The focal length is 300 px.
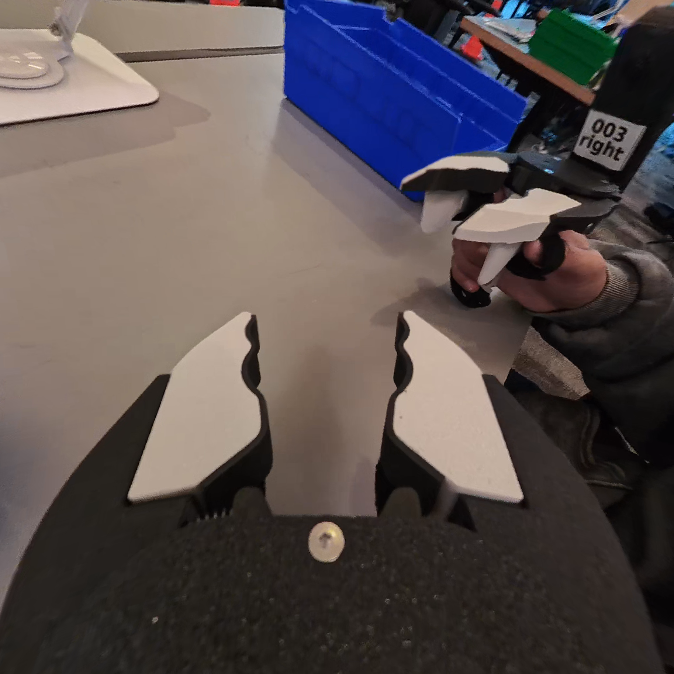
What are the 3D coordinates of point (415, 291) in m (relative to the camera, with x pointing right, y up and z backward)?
(0.078, 0.047, -0.304)

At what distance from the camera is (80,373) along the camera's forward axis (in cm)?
17.8

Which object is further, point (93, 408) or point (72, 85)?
point (72, 85)

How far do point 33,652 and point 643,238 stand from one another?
3642mm

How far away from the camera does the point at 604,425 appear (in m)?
0.365

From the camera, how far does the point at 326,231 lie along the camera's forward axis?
0.311m

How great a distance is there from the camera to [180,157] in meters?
0.304

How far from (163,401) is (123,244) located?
217mm

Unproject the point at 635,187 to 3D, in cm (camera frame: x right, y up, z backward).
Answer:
(301.7, 152.3, -308.8)

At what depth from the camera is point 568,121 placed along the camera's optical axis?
267.2cm

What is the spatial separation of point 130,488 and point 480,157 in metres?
0.281

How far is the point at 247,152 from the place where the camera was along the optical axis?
342 millimetres

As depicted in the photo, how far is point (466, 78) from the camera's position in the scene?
1.441ft

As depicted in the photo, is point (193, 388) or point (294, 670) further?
point (193, 388)

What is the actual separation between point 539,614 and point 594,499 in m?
0.029

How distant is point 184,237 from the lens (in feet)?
0.832

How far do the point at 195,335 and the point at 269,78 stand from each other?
0.472 meters

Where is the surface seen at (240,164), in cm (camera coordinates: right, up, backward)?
(-10.9, 19.2, -32.6)

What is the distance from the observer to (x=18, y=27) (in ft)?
1.106

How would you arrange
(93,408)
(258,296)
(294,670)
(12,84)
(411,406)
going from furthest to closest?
(12,84), (258,296), (93,408), (411,406), (294,670)

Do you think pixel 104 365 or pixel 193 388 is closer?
pixel 193 388

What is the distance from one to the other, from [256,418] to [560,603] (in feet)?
0.209

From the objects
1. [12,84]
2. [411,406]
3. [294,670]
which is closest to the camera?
[294,670]
